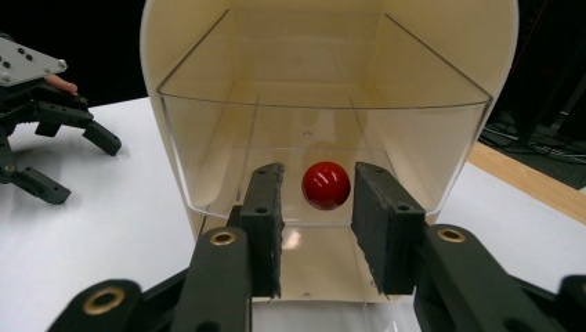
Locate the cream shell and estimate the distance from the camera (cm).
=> column 159, row 62, 11.5 cm
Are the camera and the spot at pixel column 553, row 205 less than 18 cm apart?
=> no
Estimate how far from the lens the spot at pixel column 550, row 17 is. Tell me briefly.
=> Roughly 154.7 cm.
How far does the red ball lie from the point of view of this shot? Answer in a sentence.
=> The camera is 9.8 cm from the red ball.
